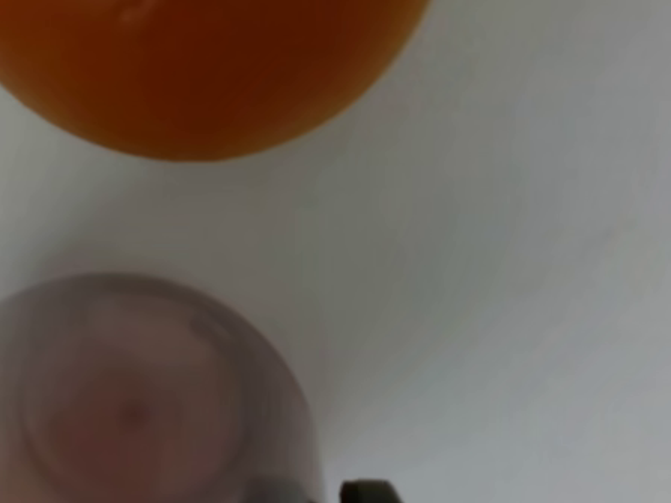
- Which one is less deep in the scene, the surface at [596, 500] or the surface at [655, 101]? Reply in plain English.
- It looks like the surface at [655, 101] is nearer.
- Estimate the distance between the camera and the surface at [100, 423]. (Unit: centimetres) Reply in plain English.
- Roughly 18 cm.
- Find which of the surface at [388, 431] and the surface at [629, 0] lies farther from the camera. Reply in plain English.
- The surface at [388, 431], I'd say.
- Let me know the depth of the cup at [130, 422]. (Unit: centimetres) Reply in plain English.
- 18 cm, roughly.
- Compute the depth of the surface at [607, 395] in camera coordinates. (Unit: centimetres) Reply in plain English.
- That's 18 cm.
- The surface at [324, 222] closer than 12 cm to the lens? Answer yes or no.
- no
